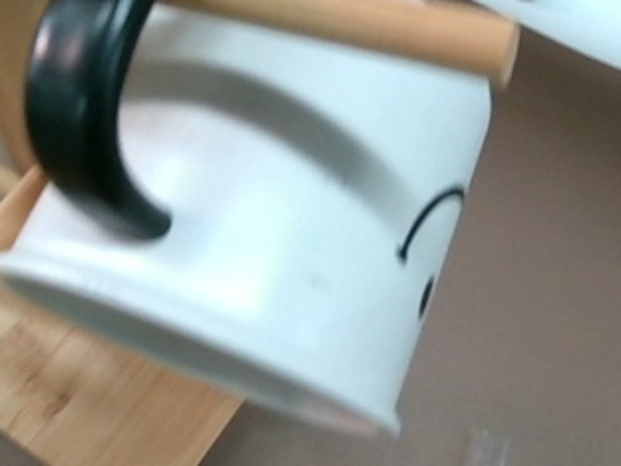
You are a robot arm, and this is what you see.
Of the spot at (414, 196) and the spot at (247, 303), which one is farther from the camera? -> Between the spot at (247, 303) and the spot at (414, 196), the one lying at greater depth is the spot at (414, 196).
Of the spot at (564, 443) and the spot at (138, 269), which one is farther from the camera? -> Between the spot at (138, 269) and the spot at (564, 443), the one lying at greater depth is the spot at (564, 443).
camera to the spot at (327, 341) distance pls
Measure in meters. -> The estimated depth of the spot at (327, 341) from the camera is 0.139 m.
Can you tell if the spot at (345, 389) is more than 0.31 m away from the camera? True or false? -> False
